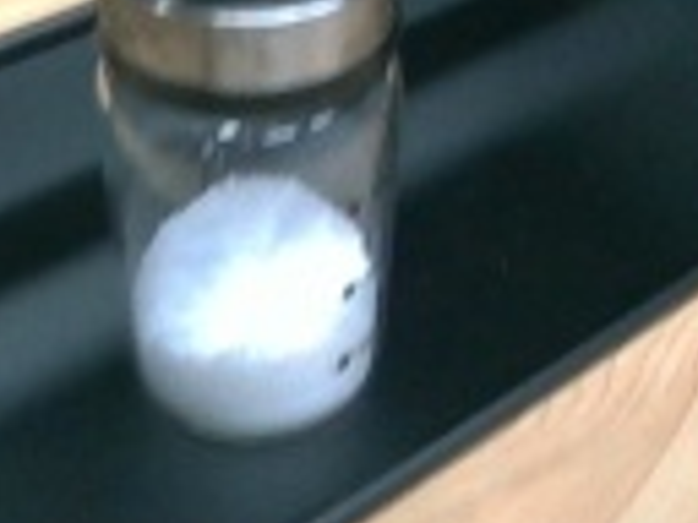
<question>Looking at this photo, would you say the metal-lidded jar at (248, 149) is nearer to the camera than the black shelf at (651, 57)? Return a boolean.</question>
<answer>True</answer>
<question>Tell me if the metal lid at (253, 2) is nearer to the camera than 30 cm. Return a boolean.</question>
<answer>True</answer>
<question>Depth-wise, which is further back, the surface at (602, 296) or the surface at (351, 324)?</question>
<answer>In this photo, of the surface at (602, 296) and the surface at (351, 324), the more distant one is the surface at (602, 296).</answer>
